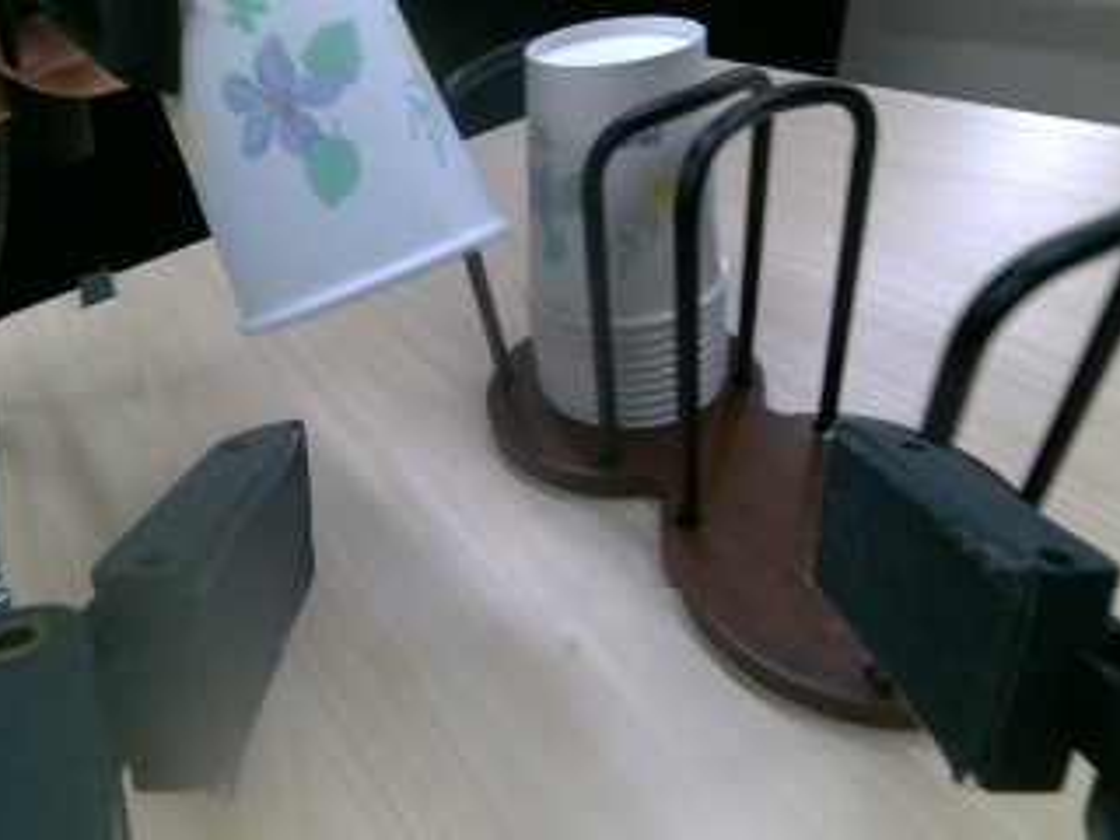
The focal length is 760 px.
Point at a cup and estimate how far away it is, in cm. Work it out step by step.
Pixel: (337, 183)
Edges: (194, 178), (438, 91)
Apparent span = sqrt((438 - 194)^2 + (178 - 91)^2) = 259 px
True span ≈ 5.5 cm
Depth = focal length * true span / apparent span = 760 * 5.5 / 259 = 16.1 cm
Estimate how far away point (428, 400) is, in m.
0.328
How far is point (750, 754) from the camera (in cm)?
19.0
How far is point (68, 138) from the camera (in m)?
0.257
